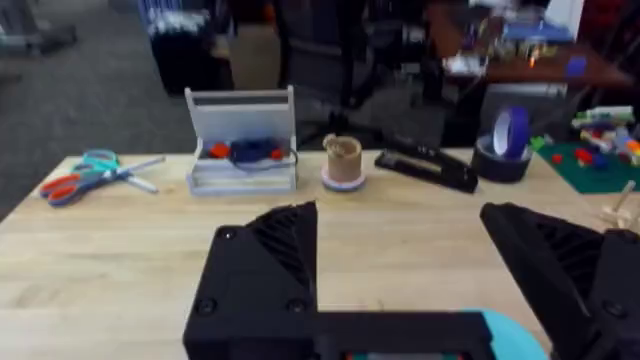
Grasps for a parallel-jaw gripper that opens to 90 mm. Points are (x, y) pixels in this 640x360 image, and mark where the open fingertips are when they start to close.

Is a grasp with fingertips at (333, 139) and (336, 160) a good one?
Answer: Yes

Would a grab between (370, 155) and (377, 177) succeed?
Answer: No

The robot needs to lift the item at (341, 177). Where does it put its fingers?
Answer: [[321, 157], [356, 136]]

